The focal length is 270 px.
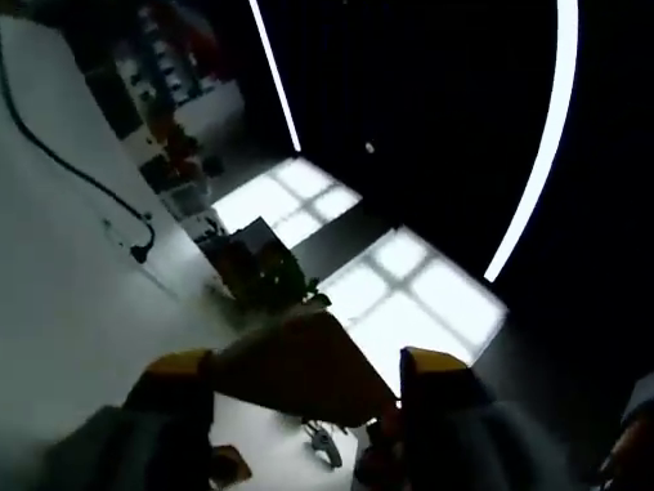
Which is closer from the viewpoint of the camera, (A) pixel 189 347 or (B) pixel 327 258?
(A) pixel 189 347

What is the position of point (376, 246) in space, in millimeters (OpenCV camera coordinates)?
(576, 17, 3101)

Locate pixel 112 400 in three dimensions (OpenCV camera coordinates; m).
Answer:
(-0.181, 0.139, 0.147)

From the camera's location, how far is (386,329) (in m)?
2.494

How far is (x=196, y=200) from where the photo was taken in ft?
8.193

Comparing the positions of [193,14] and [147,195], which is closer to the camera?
[147,195]

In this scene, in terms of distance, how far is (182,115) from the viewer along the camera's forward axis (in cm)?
379.9

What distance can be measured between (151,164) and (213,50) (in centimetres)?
276.8

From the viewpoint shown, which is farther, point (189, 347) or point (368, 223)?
point (368, 223)

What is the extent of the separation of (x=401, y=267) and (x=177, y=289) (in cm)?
261.6

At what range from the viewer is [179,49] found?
3067mm

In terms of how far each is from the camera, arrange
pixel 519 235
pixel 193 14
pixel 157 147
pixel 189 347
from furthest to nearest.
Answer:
pixel 193 14 → pixel 157 147 → pixel 519 235 → pixel 189 347

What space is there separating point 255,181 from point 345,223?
1.834 metres

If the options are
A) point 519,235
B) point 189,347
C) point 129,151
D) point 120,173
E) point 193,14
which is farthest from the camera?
point 193,14

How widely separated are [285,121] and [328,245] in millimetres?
2569

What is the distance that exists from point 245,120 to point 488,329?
5235 millimetres

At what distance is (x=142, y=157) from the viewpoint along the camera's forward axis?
213.6 centimetres

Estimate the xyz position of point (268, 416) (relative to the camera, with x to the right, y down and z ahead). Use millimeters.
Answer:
(-125, 391, 513)

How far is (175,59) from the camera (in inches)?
123.52

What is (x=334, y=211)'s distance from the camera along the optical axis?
358.0 centimetres

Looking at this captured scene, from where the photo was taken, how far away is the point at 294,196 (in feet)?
12.766

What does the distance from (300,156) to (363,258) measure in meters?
2.373

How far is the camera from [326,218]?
3542 mm
